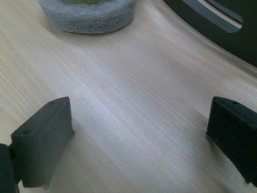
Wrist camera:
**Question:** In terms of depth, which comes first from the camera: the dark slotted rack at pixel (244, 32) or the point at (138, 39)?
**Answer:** The dark slotted rack at pixel (244, 32).

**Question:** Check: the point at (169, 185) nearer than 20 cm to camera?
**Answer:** Yes.

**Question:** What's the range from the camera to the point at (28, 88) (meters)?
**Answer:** 0.117 m.

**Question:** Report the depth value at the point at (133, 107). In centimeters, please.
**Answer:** 11.0 cm.

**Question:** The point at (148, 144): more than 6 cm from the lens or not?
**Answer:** Yes.

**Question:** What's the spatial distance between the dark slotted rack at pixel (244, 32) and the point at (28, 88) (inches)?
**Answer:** 5.8 in.

